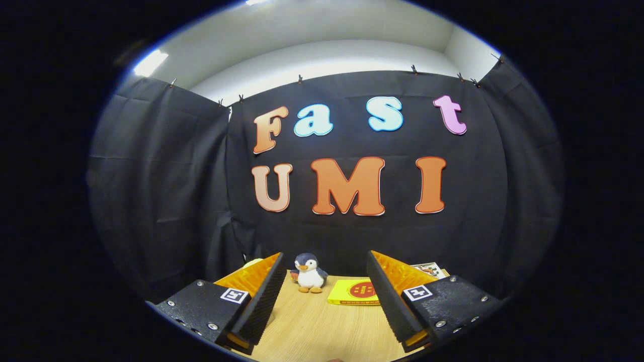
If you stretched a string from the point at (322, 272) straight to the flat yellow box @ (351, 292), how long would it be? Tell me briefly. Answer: approx 6.6 inches
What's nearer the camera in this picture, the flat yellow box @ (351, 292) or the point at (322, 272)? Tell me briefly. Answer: The flat yellow box @ (351, 292), it seems.
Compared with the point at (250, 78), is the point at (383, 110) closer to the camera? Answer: yes
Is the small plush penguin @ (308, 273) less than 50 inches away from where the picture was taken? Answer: yes
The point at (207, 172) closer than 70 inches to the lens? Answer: yes
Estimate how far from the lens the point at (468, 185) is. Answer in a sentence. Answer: I'd estimate 24.3 inches.
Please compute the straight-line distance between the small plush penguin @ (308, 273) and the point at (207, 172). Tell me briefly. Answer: Roughly 39.7 inches.
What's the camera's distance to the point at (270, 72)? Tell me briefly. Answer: Depth: 43.4 inches.
